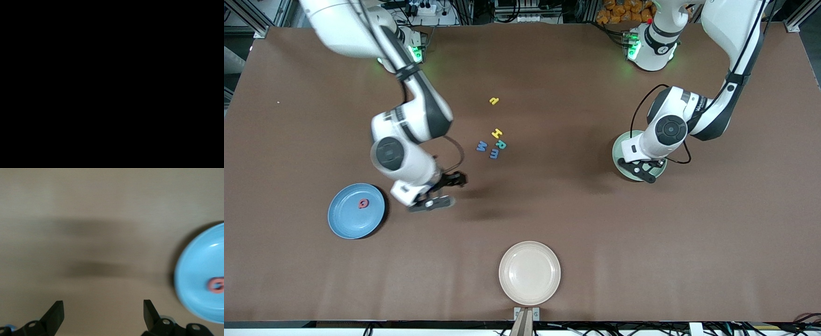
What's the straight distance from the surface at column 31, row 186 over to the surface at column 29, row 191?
1.0 cm
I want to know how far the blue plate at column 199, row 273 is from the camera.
26.4 cm
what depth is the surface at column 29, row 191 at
26.8 cm
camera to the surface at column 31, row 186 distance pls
26.6 cm
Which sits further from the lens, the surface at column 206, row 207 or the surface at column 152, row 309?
the surface at column 206, row 207
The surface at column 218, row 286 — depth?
26.5 cm
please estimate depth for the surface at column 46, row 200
26.9 cm
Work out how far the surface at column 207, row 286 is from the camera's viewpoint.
26.7 cm
